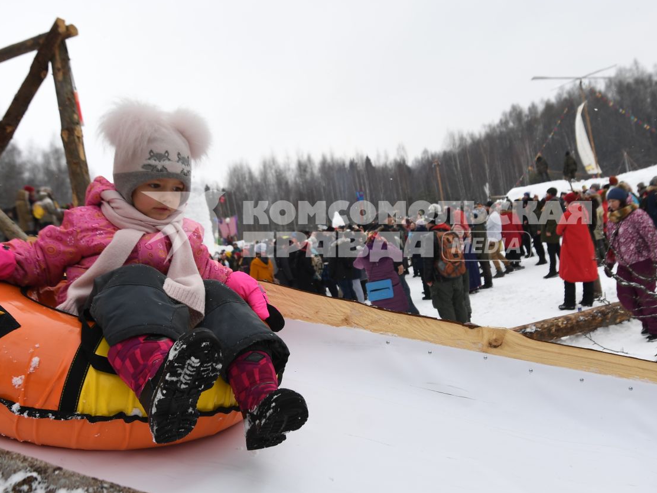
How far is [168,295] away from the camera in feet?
7.05

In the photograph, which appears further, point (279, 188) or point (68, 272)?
point (279, 188)

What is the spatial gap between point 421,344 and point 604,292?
6.48m

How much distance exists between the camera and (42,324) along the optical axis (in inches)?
82.8

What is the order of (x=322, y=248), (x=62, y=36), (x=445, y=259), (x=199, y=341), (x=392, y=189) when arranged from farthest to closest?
1. (x=392, y=189)
2. (x=322, y=248)
3. (x=445, y=259)
4. (x=62, y=36)
5. (x=199, y=341)

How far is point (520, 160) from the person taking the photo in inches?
1764

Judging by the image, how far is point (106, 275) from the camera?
221 centimetres

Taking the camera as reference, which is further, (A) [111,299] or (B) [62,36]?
(B) [62,36]

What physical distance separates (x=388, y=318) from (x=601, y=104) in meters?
48.4

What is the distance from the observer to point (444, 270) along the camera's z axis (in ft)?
23.6

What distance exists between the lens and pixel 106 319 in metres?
1.95

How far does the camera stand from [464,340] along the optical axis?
2.76 metres

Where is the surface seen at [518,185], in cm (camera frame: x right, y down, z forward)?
(1126, -359, 3328)

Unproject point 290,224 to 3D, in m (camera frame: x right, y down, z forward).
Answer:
(-2.35, -1.45, 37.24)

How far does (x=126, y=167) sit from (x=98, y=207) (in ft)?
0.78

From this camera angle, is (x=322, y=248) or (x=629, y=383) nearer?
(x=629, y=383)

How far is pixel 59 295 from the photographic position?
247cm

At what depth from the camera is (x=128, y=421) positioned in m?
1.91

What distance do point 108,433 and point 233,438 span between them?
423 millimetres

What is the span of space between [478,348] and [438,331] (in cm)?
23

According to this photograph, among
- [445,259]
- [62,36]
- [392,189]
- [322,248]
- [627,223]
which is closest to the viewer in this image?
[62,36]

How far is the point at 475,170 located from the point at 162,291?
4873 centimetres

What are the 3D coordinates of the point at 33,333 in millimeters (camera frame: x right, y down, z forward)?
(-1008, 295, 2057)
